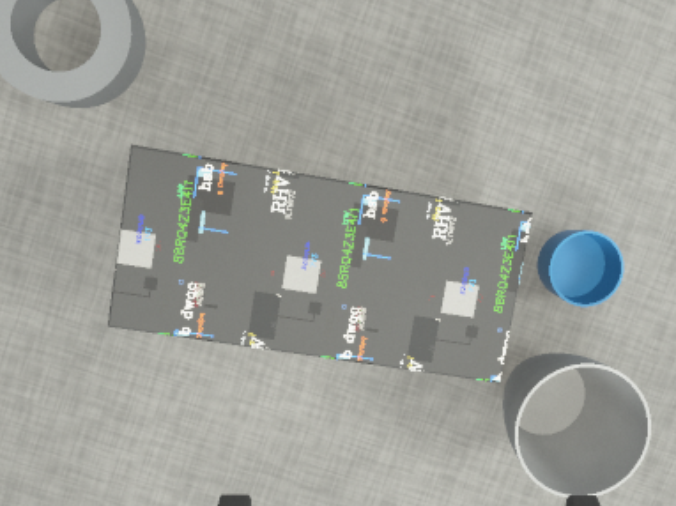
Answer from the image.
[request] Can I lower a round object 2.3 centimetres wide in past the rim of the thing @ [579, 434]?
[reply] Yes.
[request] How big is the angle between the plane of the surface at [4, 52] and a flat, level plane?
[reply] 0°.
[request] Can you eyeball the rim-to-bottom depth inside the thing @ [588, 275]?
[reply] 1.4 centimetres.
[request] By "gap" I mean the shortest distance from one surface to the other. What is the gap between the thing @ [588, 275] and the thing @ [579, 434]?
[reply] 2.0 centimetres.
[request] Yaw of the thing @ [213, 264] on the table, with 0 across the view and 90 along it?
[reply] 9°.
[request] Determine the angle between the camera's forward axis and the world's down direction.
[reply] 6°.
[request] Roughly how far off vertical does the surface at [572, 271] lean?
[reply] 90°.
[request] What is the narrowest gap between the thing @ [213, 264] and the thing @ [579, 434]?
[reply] 2.1 centimetres.
